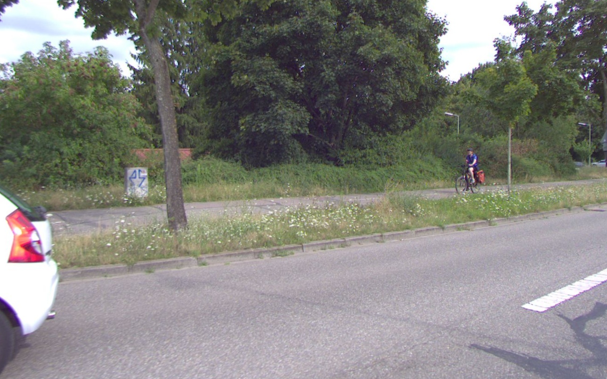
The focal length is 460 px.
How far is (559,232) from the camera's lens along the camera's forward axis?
10340mm

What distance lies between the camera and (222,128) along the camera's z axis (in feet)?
62.2

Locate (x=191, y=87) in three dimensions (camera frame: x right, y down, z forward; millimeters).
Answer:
(-5157, -4504, 20765)

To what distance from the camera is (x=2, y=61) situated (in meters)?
13.6

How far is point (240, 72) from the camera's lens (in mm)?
17457

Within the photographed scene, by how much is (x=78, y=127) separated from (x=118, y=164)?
1.82 m

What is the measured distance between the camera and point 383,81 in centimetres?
1744

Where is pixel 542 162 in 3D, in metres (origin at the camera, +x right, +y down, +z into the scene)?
(16.11, -1.76, 31.98)

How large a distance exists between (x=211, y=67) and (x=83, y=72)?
223 inches

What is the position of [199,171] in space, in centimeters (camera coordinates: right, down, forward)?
(-345, -57, 1516)

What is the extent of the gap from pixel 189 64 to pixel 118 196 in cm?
2834

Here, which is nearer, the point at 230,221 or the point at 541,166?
the point at 230,221

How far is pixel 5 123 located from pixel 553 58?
77.2 ft

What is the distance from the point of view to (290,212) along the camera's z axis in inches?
390

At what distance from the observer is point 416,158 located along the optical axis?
22518 mm

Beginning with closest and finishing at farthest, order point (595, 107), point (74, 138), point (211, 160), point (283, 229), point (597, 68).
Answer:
1. point (283, 229)
2. point (74, 138)
3. point (211, 160)
4. point (597, 68)
5. point (595, 107)

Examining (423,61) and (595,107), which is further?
(595,107)

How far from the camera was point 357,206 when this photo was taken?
1189 centimetres

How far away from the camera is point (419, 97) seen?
22.0 meters

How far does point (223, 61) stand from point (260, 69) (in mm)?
1817

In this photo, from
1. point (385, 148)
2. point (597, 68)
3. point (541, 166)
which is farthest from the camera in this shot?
point (541, 166)

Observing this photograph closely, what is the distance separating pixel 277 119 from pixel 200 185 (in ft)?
12.8

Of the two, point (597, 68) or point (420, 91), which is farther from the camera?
point (597, 68)
